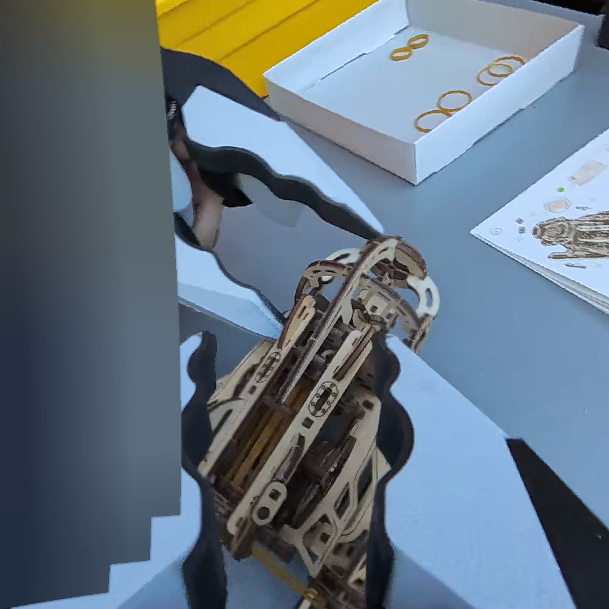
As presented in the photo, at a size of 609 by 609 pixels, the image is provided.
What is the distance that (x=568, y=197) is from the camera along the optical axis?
317 mm

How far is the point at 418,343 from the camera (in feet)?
0.62

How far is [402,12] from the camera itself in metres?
0.51

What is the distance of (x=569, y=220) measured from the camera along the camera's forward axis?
0.994ft

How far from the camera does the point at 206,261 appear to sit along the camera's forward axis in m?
0.19

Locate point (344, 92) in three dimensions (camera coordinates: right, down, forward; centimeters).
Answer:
(3.5, -18.2, 46.6)

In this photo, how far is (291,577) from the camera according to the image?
164mm

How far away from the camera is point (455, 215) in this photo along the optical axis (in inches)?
13.16

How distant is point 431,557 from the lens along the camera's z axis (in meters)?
0.07

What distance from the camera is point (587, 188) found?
318 millimetres
